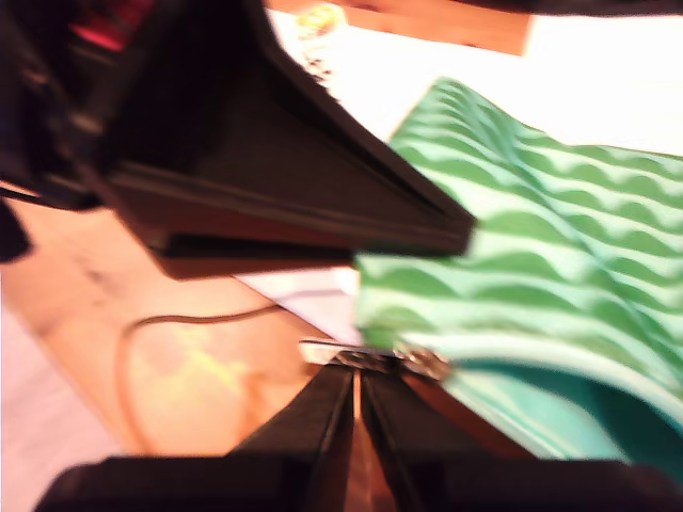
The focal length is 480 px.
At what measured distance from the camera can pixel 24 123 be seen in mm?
103

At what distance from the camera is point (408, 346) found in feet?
0.341

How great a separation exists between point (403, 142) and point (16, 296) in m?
0.265

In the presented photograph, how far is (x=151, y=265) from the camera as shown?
276 mm

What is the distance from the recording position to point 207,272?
0.139 metres

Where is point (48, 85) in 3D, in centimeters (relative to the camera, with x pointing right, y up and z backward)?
(-6.1, 3.5, -9.9)

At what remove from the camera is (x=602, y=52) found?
279 mm

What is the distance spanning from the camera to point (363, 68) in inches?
12.96

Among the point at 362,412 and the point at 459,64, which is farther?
the point at 459,64

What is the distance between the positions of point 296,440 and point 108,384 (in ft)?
0.627

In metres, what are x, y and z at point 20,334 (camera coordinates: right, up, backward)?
(-0.184, -0.042, -0.272)

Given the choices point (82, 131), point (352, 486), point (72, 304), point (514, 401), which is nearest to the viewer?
point (82, 131)

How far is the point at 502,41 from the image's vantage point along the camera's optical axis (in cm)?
30.8

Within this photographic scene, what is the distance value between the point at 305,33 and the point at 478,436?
12.51 inches

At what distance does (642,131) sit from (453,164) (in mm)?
160

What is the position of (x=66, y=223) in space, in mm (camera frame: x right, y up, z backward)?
(-184, 23, -317)

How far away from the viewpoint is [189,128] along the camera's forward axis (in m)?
0.110

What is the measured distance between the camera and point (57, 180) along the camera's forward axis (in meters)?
0.115

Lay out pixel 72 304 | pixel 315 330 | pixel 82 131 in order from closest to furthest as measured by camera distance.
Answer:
pixel 82 131
pixel 315 330
pixel 72 304

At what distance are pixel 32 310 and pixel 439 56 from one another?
0.293 m

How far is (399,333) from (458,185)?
0.158ft

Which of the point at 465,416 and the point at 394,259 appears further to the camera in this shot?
the point at 465,416
